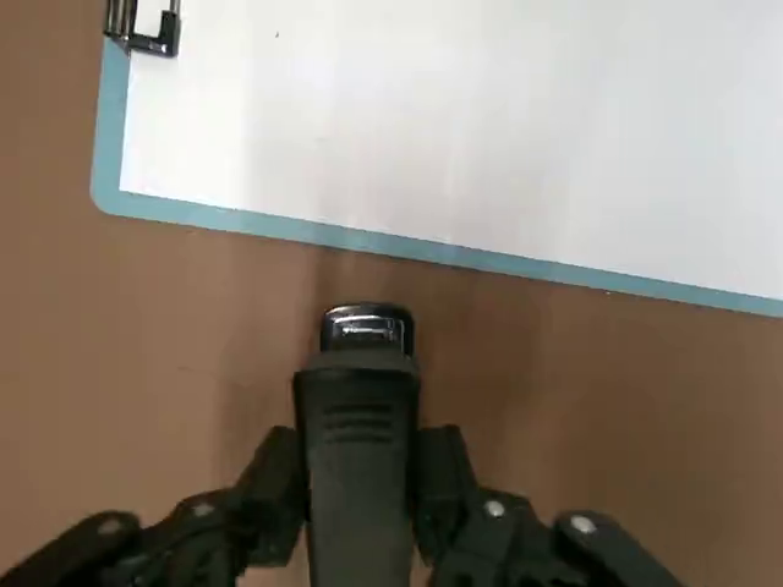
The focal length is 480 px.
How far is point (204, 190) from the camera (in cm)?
19.2
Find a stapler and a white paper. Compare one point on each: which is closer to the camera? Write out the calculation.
Stapler: pixel (356, 428), depth: about 11.5 cm
White paper: pixel (489, 122), depth: about 19.6 cm
Depths: 11.5 < 19.6
Closer to the camera: stapler
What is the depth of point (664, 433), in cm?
21.5
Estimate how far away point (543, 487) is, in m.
0.215
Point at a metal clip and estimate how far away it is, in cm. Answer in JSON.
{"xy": [151, 42], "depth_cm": 17.8}
